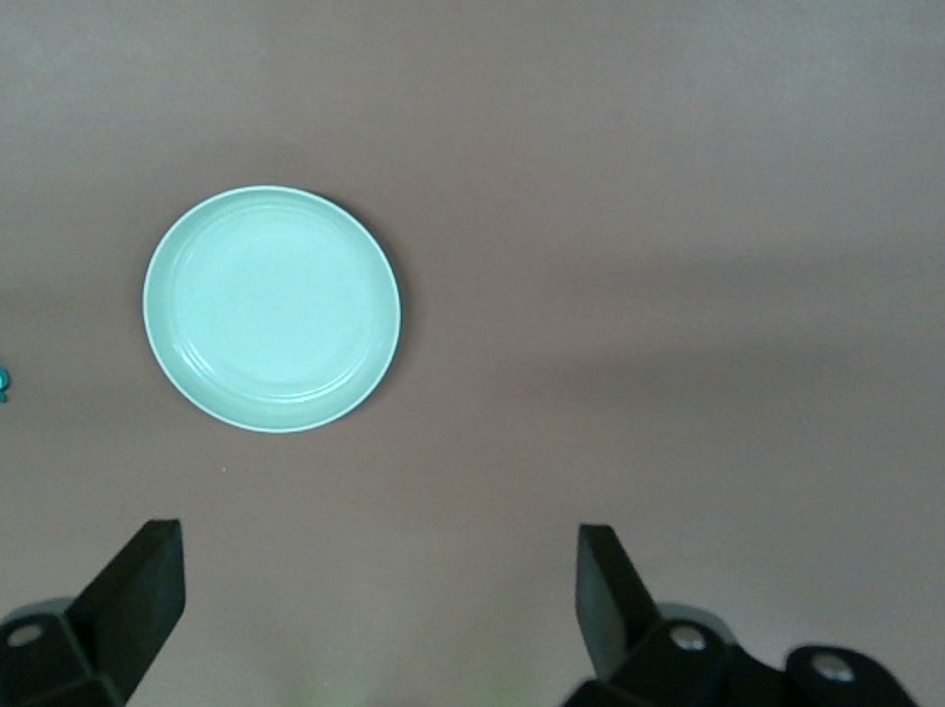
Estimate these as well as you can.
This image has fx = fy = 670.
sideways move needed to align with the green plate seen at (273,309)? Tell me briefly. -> Should be 11.2 cm left.
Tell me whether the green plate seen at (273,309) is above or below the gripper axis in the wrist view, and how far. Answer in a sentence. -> That's 0.5 cm up, gripper frame.
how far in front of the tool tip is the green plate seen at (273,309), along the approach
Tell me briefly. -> Still 37.8 cm.
